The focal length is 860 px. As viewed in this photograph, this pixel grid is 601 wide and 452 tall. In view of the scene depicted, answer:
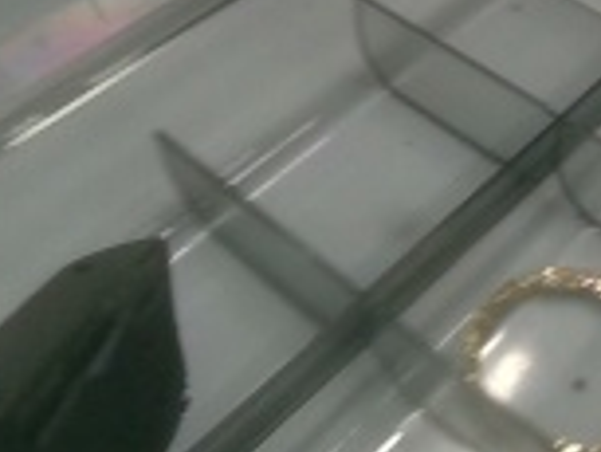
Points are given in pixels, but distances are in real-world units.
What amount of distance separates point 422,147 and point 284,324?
5.6 cm

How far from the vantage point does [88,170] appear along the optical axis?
0.207 metres

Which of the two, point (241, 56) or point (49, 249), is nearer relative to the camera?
point (49, 249)

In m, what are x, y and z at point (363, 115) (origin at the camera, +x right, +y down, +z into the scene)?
(0.016, -0.027, 0.210)

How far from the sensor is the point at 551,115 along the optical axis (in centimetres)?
17.3

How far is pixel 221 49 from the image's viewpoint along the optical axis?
0.226m

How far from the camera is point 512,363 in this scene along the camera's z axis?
0.167 m

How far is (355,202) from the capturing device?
0.638 ft

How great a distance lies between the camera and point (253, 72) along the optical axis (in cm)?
22.0

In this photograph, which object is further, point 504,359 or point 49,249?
point 49,249

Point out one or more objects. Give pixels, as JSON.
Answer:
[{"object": "gold ring", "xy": [579, 363]}]

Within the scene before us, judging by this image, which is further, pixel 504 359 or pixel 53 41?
pixel 53 41

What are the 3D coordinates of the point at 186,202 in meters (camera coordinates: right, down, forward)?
(-0.024, -0.005, 0.193)

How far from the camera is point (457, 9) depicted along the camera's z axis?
22.9cm

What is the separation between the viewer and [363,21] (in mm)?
205

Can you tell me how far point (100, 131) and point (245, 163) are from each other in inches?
1.50

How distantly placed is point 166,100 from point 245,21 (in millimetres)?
32

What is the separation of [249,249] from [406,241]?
3.5 cm
